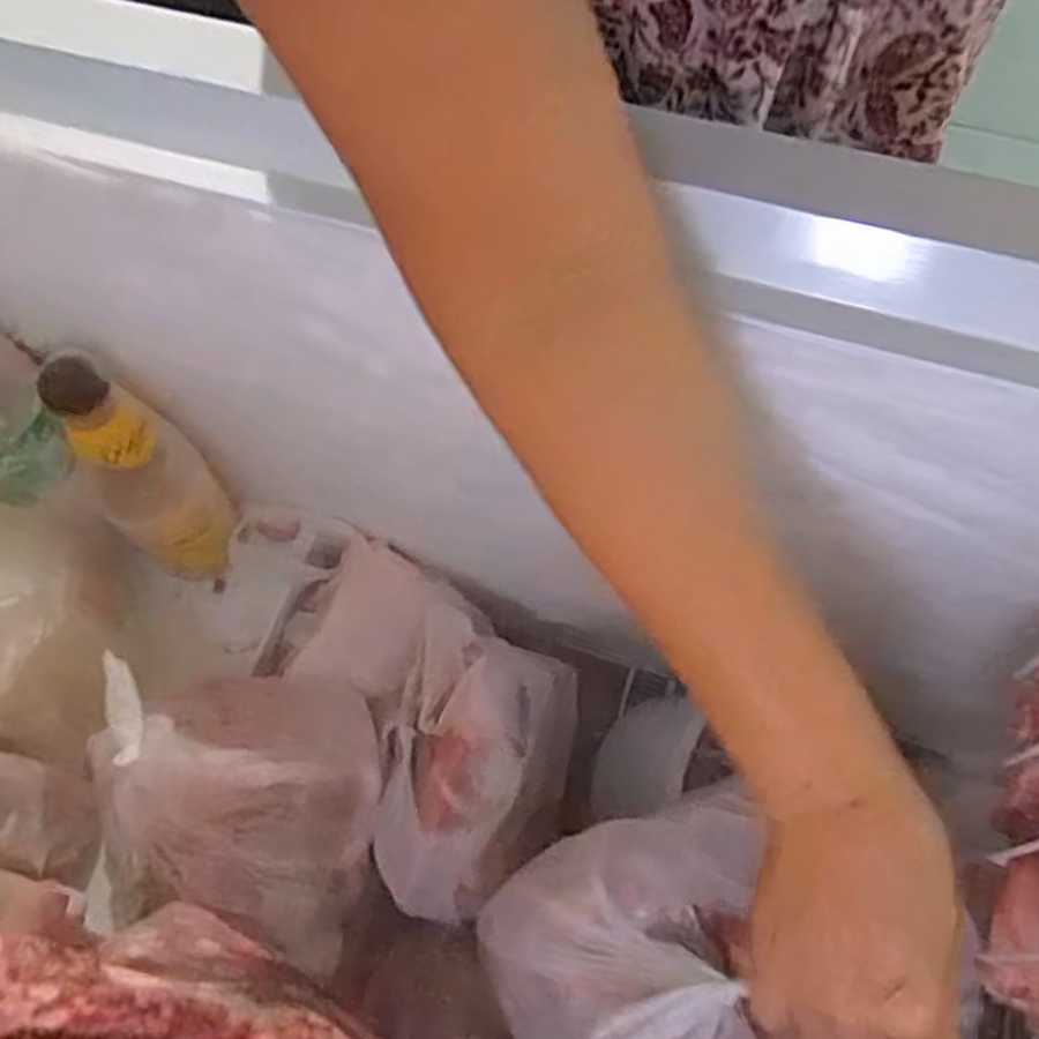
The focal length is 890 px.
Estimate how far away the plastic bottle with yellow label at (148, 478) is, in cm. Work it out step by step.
Opposite edges: (39, 372), (228, 562)
Real span ~ 20.3 cm
Apparent span = sqrt((228 - 39)**2 + (562 - 372)**2) = 268 px
Depth = focal length * real span / apparent span = 890 * 20.3 / 268 = 67.4 cm
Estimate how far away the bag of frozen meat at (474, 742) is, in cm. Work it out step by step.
Opposite edges: (493, 632), (441, 924)
Real span ~ 22.1 cm
Apparent span = sqrt((493 - 441)**2 + (924 - 632)**2) = 297 px
Depth = focal length * real span / apparent span = 890 * 22.1 / 297 = 66.2 cm
